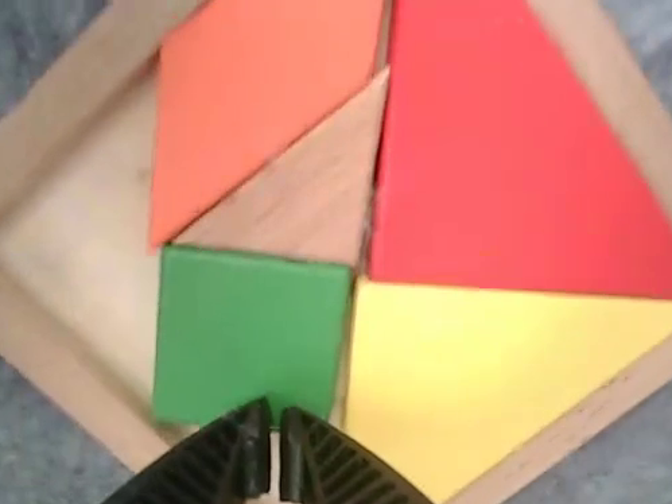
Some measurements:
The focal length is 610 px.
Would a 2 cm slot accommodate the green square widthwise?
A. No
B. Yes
A.

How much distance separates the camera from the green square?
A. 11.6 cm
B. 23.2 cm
A.

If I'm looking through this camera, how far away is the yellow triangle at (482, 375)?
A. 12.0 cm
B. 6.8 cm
A.

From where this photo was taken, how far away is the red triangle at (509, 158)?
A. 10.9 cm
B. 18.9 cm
A.

